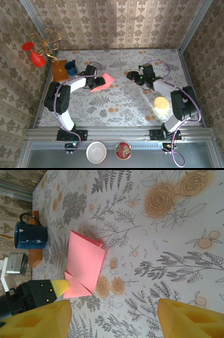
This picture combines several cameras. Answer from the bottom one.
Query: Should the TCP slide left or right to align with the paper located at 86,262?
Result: left
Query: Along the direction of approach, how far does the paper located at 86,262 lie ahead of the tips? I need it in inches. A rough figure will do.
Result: 7 in
